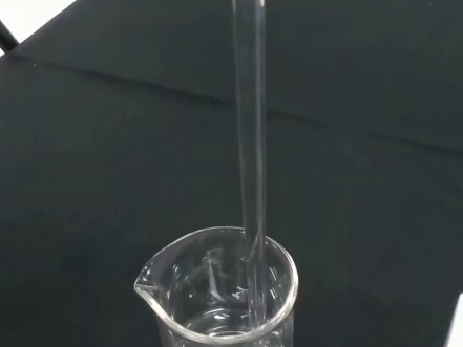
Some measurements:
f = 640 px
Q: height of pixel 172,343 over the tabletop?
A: 0.077 m
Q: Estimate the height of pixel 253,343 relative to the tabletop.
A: 0.084 m
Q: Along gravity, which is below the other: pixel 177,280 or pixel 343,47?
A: pixel 343,47
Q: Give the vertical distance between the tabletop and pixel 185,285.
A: 0.069 m
